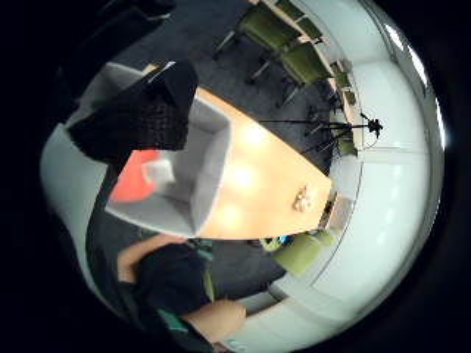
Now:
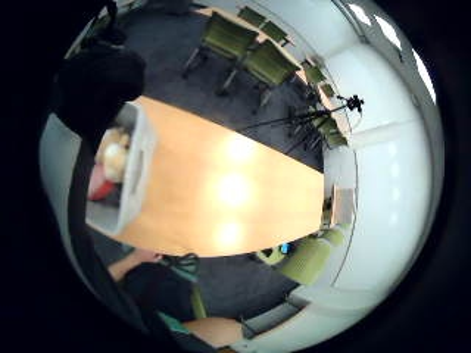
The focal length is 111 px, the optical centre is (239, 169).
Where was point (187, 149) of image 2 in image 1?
[234, 154]
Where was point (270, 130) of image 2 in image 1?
[289, 126]
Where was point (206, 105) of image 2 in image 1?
[233, 91]
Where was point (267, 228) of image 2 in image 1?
[279, 224]
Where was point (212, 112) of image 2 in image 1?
[238, 100]
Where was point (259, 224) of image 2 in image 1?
[275, 220]
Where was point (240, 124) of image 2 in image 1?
[263, 115]
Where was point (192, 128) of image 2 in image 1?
[239, 134]
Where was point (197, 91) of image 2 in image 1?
[225, 75]
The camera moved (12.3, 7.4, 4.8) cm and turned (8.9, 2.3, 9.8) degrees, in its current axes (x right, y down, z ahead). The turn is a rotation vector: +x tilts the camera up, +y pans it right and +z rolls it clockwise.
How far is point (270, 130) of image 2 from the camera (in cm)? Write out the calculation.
In image 1: (289, 126)
Lens distortion: too large to triangulate
Depth ~ 148.8 cm
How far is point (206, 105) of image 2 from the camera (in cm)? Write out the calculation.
In image 1: (233, 91)
Lens distortion: too large to triangulate
Depth ~ 109.7 cm
